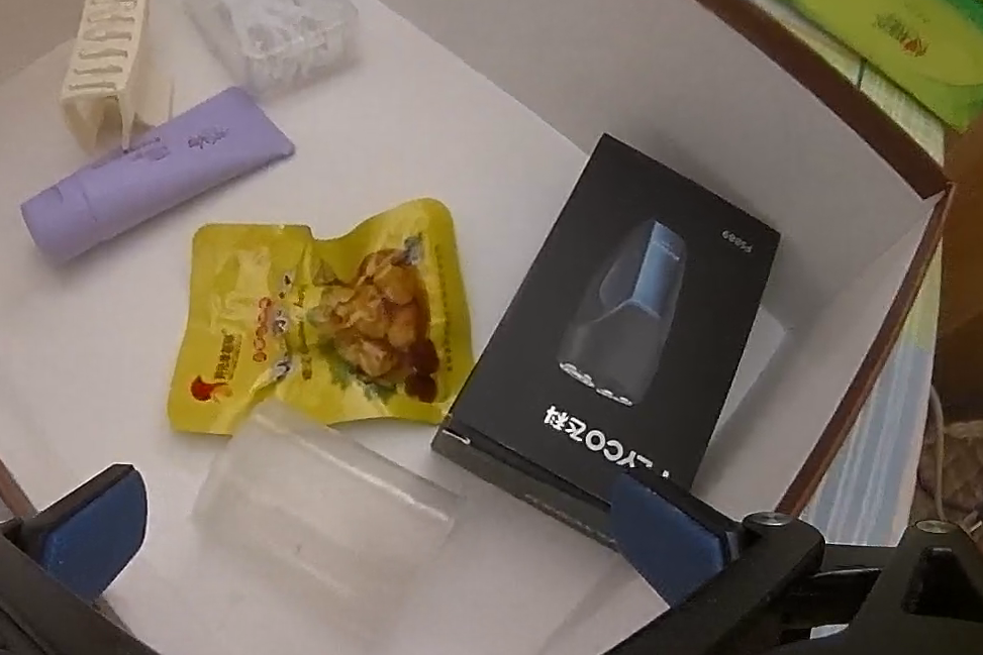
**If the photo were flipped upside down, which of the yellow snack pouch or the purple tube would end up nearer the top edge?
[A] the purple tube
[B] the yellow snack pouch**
B

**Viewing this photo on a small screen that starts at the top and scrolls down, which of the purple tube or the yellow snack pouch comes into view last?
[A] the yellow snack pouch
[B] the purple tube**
A

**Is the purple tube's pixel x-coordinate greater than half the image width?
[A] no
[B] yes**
A

